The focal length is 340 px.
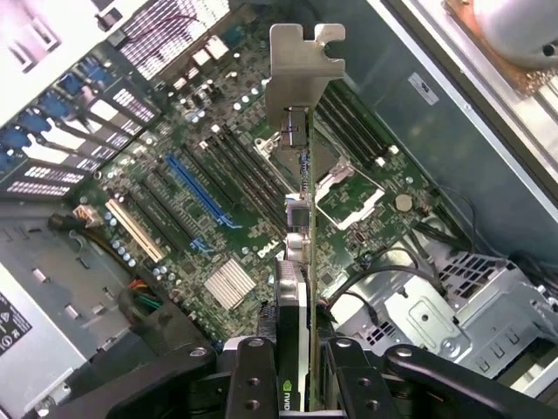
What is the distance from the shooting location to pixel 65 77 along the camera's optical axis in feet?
0.86

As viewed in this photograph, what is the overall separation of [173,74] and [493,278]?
385 millimetres

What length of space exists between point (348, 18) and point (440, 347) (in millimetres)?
306

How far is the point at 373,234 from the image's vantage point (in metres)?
0.39

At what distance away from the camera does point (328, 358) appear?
0.10 meters

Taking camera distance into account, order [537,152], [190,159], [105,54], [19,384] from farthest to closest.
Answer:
[537,152], [190,159], [105,54], [19,384]

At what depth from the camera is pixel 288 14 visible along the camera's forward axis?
38.1 centimetres

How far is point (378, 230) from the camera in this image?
395 mm

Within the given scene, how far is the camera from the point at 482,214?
0.35 metres

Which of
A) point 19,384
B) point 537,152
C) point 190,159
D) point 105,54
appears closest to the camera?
point 19,384

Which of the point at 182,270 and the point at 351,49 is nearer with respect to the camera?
the point at 351,49

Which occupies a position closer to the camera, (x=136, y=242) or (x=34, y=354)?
(x=34, y=354)

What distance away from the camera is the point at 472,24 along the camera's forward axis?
42.1 centimetres

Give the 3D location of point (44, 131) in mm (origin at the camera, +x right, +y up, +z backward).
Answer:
(-189, 66, -274)

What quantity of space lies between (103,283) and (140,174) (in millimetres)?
127

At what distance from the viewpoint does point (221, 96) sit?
0.39 metres

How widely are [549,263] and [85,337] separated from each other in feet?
1.32

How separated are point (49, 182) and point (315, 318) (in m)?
0.32

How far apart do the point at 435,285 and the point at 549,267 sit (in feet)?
0.34

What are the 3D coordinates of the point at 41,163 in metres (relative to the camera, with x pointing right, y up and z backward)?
(-0.209, 0.044, -0.300)

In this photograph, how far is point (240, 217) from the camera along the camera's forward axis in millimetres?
391

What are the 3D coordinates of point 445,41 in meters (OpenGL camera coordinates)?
(0.210, 0.217, -0.428)
